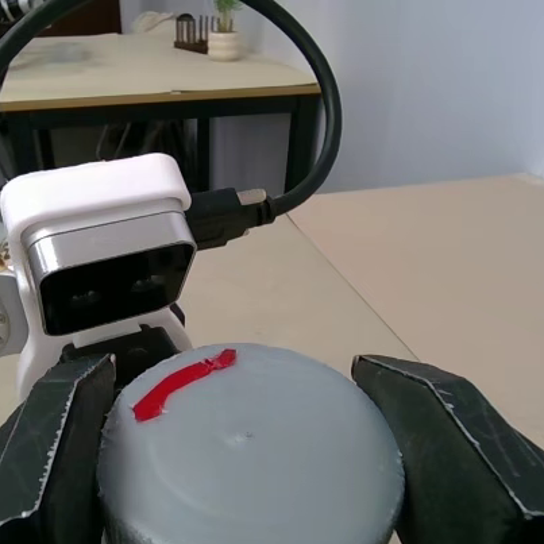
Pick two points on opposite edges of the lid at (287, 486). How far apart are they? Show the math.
True size ≈ 4.5 cm
Edge pixels: (100, 449), (399, 509)
Apparent size = √((399 − 100)² + (509 − 449)²) = 305 px
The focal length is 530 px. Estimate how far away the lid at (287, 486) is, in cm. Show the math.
Depth = focal length × true size ÷ apparent size = 530 × 4.5 ÷ 305 = 7.8 cm
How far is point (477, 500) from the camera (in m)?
0.063
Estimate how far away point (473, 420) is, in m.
0.068
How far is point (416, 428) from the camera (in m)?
0.078
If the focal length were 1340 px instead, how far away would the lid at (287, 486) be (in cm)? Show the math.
Depth = focal length × true size ÷ apparent size = 1340 × 4.5 ÷ 305 = 19.8 cm
